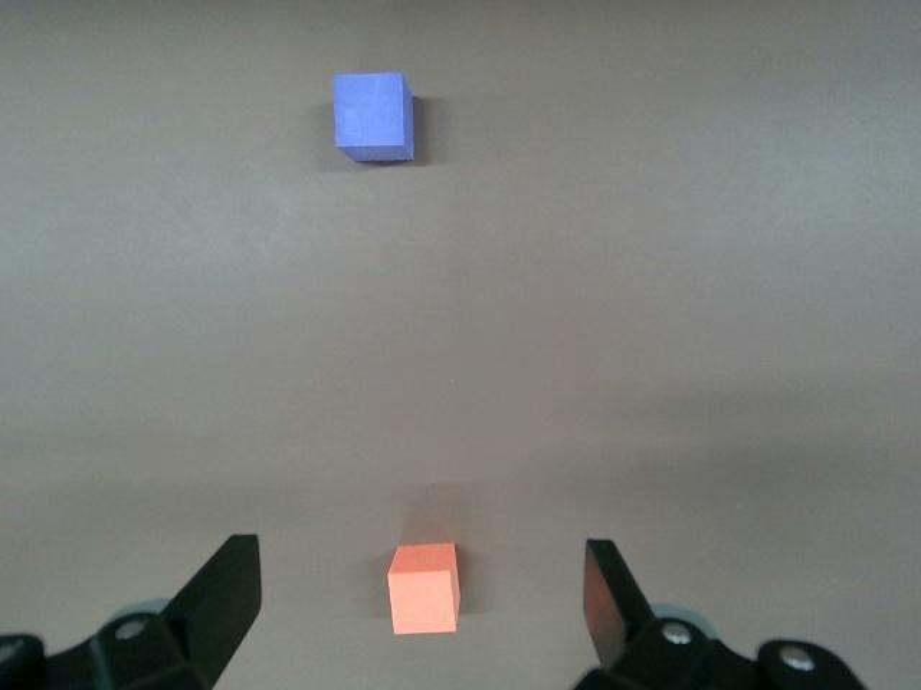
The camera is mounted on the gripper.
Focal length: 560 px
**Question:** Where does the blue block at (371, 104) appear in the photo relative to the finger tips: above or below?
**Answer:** The blue block at (371, 104) appears above the finger tips in the photo.

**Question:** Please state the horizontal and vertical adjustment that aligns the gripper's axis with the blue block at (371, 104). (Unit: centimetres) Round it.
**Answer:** The sideways and vertical offset from the gripper's axis to the blue block at (371, 104) is 6 centimetres left and 23 centimetres up.

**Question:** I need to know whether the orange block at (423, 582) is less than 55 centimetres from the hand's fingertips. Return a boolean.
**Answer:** True

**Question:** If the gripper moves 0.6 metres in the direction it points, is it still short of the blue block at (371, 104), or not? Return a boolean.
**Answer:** False

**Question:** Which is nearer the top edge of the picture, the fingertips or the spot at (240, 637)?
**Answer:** The fingertips are nearer the top of the picture than the spot at (240, 637).

